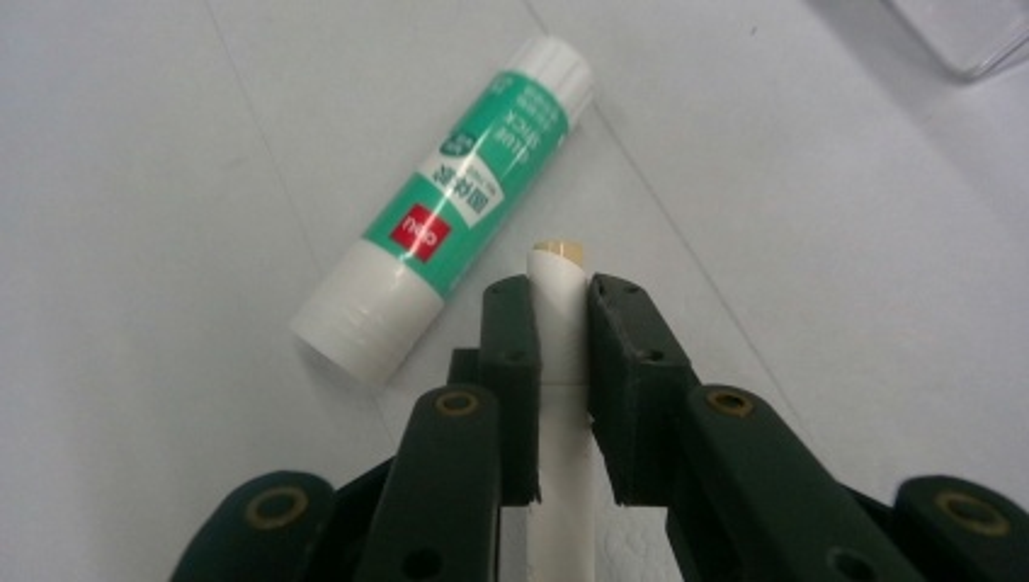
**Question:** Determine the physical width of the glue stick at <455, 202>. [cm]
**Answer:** Approximately 2.3 cm.

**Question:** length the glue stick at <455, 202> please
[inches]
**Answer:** Approximately 3.8 in.

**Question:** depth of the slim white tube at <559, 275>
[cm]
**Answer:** Approximately 9.3 cm.

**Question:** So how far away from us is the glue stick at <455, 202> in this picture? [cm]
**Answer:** Approximately 12.0 cm.

